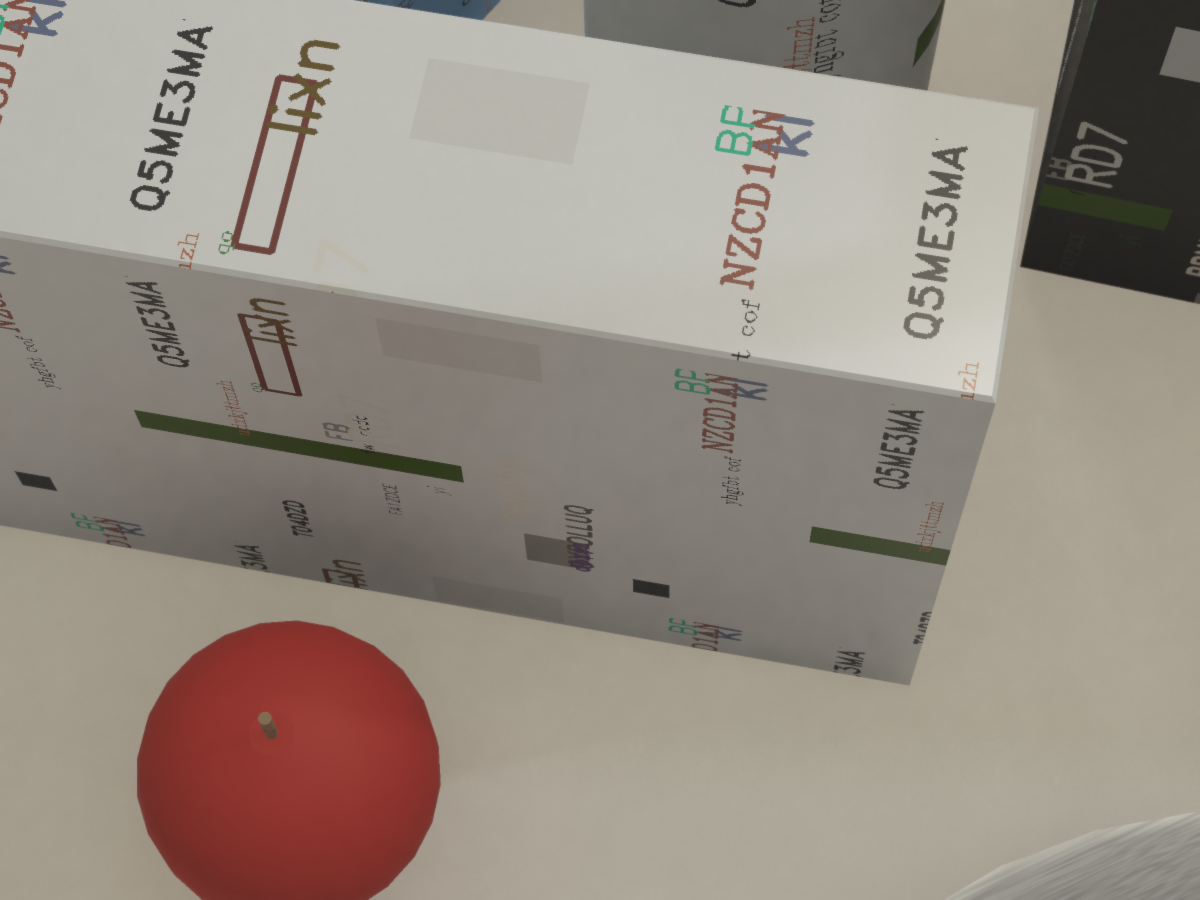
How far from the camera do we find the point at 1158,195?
569 mm

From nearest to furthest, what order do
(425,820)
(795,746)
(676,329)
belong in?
(676,329), (425,820), (795,746)

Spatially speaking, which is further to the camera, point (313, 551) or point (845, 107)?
point (313, 551)

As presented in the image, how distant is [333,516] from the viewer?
21.53 inches

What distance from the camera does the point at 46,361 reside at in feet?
1.632

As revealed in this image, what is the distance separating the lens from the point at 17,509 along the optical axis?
58.2cm

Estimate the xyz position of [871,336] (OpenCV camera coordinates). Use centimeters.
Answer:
(4.4, -1.8, 43.9)

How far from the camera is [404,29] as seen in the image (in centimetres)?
46.2

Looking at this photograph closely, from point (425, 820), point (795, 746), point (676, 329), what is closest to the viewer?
point (676, 329)

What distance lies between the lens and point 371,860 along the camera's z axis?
0.526 metres

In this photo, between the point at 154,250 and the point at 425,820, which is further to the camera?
the point at 425,820

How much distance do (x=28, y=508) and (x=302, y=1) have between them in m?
0.162

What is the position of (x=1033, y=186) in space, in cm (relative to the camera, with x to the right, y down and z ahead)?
(9.9, -6.0, 62.2)

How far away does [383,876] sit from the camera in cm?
53.2

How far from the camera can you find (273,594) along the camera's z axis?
1.930ft

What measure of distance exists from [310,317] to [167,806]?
0.390 feet

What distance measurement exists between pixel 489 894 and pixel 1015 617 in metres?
0.127

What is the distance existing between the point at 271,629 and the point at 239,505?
0.096 ft

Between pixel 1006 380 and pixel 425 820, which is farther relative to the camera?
pixel 1006 380

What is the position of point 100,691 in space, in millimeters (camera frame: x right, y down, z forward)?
(-107, 52, 581)

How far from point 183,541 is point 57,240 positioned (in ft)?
0.470

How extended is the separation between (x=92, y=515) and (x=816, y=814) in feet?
0.541

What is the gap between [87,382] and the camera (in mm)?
503
